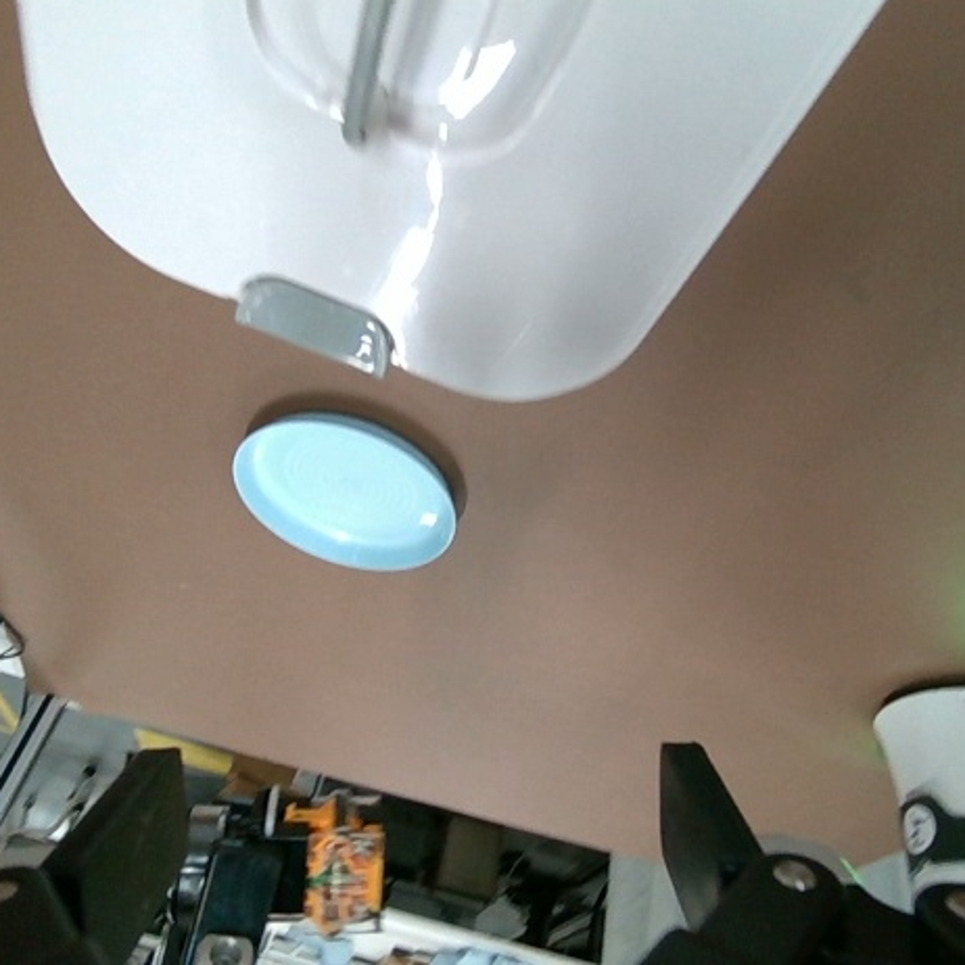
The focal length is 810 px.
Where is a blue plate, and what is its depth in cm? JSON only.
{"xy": [339, 485], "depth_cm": 66.6}
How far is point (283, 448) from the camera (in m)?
0.645
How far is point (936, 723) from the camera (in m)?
0.689
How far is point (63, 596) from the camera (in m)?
0.957
